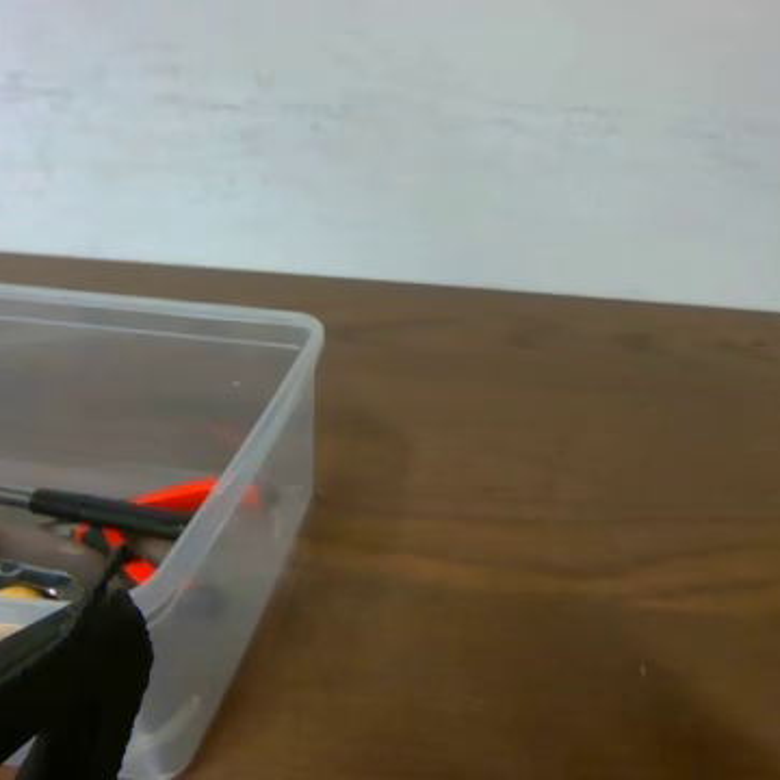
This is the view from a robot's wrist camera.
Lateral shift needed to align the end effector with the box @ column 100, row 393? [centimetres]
19.2 cm left

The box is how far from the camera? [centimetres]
35.4 cm

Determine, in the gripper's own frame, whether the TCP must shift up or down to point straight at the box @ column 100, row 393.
down

